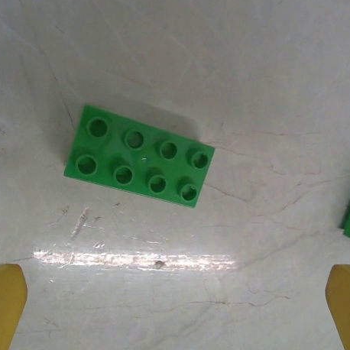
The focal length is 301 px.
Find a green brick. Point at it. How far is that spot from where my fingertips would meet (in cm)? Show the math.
Where the fingertips would meet: pixel (176, 281), depth ≈ 9.3 cm
Green brick: pixel (138, 165), depth ≈ 13.4 cm
Forward = object depth − fingertip depth = 13.4 − 9.3 = 4.1 cm
Right of the fingertips ≈ -1.6 cm
Down from the fingertips ≈ -3.6 cm
Distance = √(forward² + right² + down²) = √(4.1² + (-1.6)² + (-3.6)²) = 5.7 cm
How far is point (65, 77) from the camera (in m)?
0.135
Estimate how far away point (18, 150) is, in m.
0.135
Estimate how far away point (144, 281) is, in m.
0.169
